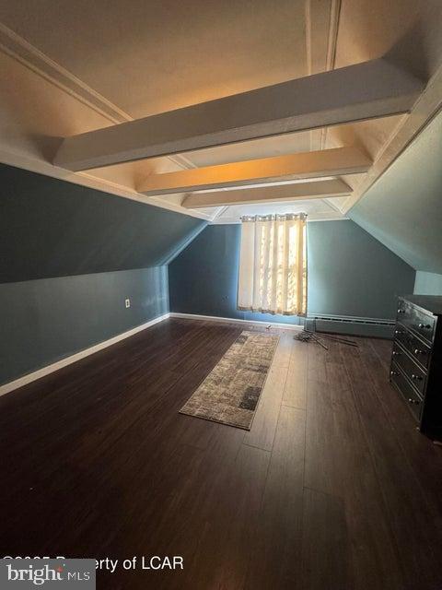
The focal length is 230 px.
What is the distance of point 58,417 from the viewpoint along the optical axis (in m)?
1.83

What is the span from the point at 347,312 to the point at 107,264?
11.9 ft

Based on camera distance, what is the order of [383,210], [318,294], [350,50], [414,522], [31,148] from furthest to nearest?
[318,294] → [383,210] → [31,148] → [414,522] → [350,50]

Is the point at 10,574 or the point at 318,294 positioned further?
the point at 318,294

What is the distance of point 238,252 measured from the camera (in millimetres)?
4039

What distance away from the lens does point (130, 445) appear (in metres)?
1.56

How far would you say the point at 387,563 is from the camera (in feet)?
3.14

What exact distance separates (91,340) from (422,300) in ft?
12.0

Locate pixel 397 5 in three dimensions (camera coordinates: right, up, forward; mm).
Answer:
(535, 879, 684)

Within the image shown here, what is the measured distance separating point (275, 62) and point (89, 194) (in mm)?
1578

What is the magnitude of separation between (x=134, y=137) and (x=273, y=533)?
6.98 ft

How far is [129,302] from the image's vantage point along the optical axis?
3582 mm

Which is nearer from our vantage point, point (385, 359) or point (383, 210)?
point (383, 210)

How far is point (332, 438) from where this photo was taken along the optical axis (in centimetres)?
162

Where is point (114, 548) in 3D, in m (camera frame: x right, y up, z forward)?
(-0.48, -1.13, 1.01)

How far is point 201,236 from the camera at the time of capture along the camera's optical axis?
4199 millimetres

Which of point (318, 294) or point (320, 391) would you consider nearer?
point (320, 391)

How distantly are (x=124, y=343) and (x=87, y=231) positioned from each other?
174 centimetres

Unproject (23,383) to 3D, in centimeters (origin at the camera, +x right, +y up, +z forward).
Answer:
(-197, -88, 224)

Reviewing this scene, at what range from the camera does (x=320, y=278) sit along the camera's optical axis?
3678mm

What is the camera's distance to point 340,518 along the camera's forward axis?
112cm

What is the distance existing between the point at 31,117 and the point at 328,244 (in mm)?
3607

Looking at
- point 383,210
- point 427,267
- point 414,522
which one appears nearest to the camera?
point 414,522
